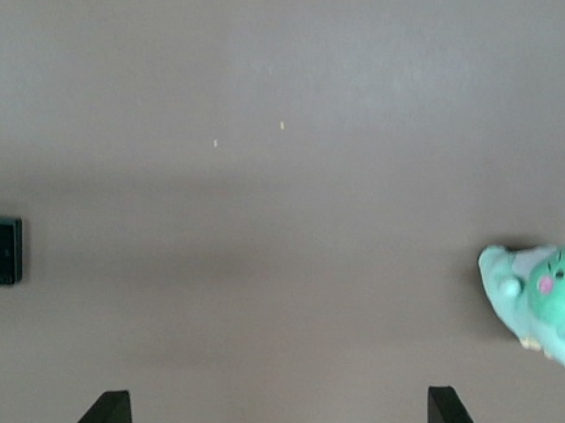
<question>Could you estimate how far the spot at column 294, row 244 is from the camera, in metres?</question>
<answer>0.616 metres</answer>
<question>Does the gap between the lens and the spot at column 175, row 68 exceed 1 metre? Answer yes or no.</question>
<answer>No</answer>
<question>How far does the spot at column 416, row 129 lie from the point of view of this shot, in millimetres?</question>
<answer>586 millimetres</answer>
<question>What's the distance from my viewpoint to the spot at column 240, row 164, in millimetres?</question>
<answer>600 millimetres</answer>
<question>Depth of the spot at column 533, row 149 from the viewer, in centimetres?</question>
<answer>58.5 centimetres</answer>
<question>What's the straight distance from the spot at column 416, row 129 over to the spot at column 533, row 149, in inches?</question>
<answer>5.7 inches</answer>
